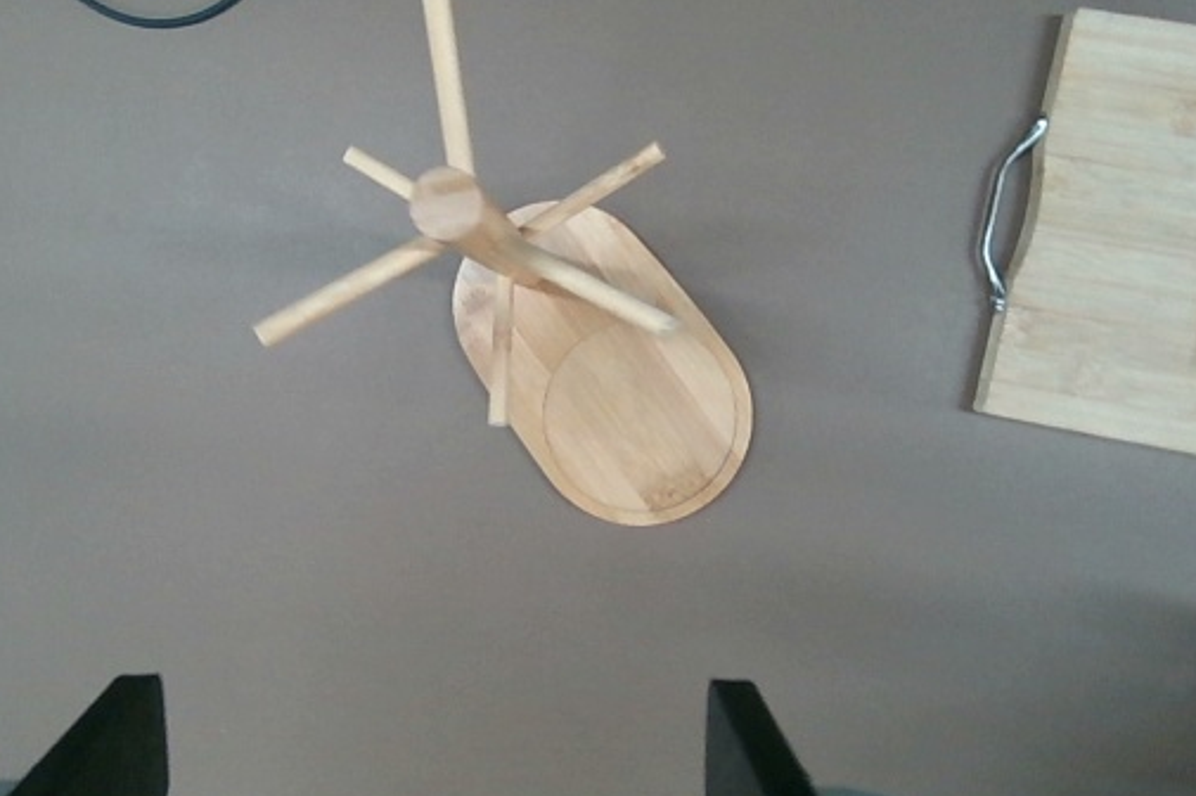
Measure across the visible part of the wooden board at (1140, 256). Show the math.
Actual span ~ 23.5 cm
Edges: (1107, 437), (1184, 27)
Apparent span = sqrt((1184 - 1107)**2 + (437 - 27)**2) = 417 px
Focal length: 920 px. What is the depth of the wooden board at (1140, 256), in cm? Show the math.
Distance from the camera = focal length * actual span / apparent span = 920 * 23.5 / 417 = 51.8 cm
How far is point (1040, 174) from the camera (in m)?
0.53
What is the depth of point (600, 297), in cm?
33.3
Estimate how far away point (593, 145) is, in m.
0.57
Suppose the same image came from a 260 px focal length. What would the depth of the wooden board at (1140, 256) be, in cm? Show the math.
Distance from the camera = focal length * actual span / apparent span = 260 * 23.5 / 417 = 14.7 cm
